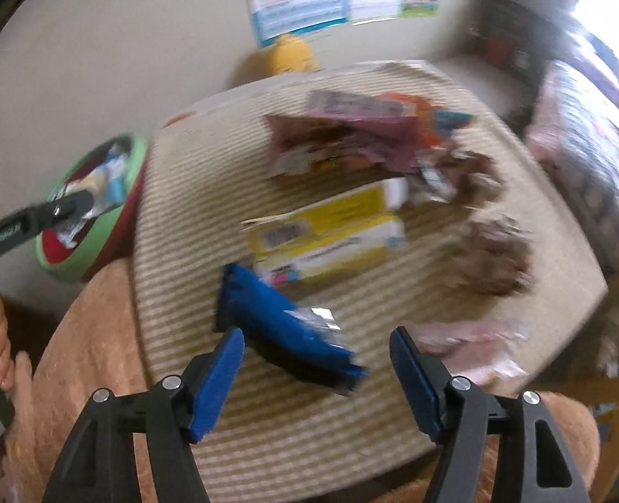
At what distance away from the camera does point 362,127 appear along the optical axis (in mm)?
203

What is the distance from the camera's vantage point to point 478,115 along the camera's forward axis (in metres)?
0.311

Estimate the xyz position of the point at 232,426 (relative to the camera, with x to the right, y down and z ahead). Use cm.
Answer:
(-6.1, 13.5, 16.6)

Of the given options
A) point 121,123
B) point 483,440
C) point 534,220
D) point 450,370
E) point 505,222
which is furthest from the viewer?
point 121,123

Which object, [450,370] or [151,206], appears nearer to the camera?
[450,370]

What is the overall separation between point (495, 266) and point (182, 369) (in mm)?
268

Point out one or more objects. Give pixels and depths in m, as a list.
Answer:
- dark blue wrapper [282, 327]: 0.166 m

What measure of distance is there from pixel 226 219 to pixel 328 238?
0.362 ft

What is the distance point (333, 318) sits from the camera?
199 millimetres

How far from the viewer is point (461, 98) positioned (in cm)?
32.9

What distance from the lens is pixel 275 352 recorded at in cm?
17.9

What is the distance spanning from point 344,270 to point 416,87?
1.131 ft

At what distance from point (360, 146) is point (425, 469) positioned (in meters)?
0.271

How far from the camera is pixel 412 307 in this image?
19.9 centimetres

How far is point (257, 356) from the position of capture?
19.1 cm

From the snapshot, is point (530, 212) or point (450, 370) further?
point (530, 212)

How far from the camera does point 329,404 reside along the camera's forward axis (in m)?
0.171

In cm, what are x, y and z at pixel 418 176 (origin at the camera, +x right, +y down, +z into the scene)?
(9.4, -6.6, 20.8)
